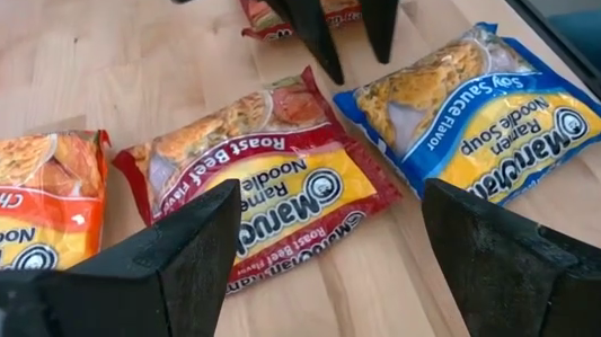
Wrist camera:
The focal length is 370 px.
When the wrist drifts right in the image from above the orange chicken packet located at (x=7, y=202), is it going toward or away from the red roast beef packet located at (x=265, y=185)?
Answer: toward
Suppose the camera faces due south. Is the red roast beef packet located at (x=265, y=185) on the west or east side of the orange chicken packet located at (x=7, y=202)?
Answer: west
